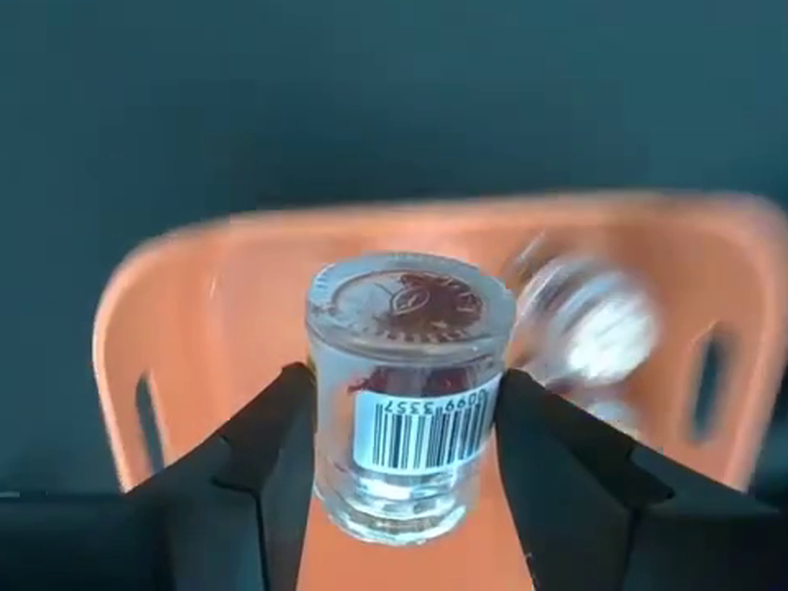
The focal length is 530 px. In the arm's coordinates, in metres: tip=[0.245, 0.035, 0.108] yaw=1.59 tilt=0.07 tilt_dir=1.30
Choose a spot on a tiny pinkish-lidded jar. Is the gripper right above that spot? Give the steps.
Tiny pinkish-lidded jar: at (407, 409)
Going straight down, the gripper lands at: (414, 387)
Error right in the image ≈ -0.005 m
Error up in the image ≈ 0.009 m, after correcting for the viewing angle (in raw pixels, the point is below the landing spot)
Image right, in the arm's axes = (cos(yaw), sin(yaw)) = (cos(1.59), sin(1.59)) = (-0.019, 1.000)
Image up, in the arm's axes = (-sin(yaw), cos(yaw)) = (-1.000, -0.019)
Move = error right · image right + error up · image up = -0.005 · (-0.019, 1.000) + 0.009 · (-1.000, -0.019) = (-0.009, -0.005) m
Target = tip + move = (0.245, 0.035) + (-0.009, -0.005) = (0.236, 0.030) m
Length of the move = √((-0.009)² + (-0.005)²) = 0.010 m
Lined up (within 0.02 m)? 0.010 < 0.02, so yes
